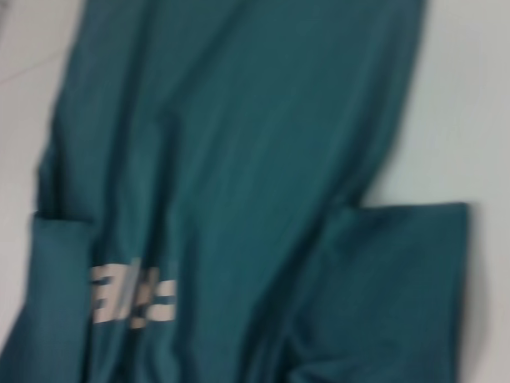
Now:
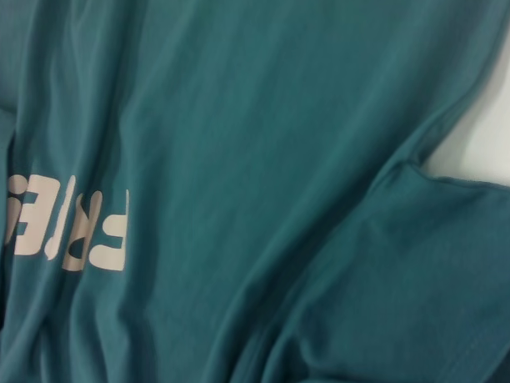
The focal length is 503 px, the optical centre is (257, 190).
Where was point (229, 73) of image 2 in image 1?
[235, 168]
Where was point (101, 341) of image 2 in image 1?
[159, 375]
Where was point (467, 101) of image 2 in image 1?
[378, 158]
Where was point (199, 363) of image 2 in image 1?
[228, 372]
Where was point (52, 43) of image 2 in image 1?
[119, 172]
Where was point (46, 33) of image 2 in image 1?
[115, 165]
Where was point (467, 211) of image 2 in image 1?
[385, 226]
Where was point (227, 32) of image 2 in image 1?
[232, 143]
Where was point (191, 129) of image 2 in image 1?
[213, 210]
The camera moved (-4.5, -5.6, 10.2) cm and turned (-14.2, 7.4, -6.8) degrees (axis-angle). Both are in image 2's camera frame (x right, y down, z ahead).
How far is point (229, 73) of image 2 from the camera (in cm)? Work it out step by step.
Same point in image 1: (235, 168)
Lens distortion: small
Without the rotation = (235, 168) rotated by (14.2, -7.4, 6.8) degrees = (177, 31)
Parallax in x = 177 - 229 = -52 px
Pixels from centre = 177 - 257 = -80 px
Depth = (focal length * move right - pixels from centre * move ahead) / parallax = (503 * (-4.5) - (-80) * 10.2) / (-52) = (-2263.5 - (-816)) / (-52) = -1447.5 / (-52) = 27.8 cm
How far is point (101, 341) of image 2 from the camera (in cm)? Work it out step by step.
Same point in image 1: (159, 375)
Lens distortion: small
Without the rotation = (159, 375) rotated by (14.2, -7.4, 6.8) degrees = (83, 231)
Parallax in y = 231 - 341 = -110 px
Pixels from centre = 231 - 190 = 41 px
Depth = (focal length * move down - pixels from centre * move ahead) / parallax = (503 * (-5.6) - 41 * 10.2) / (-110) = (-2816.8 - 418.2) / (-110) = -3235 / (-110) = 29.4 cm
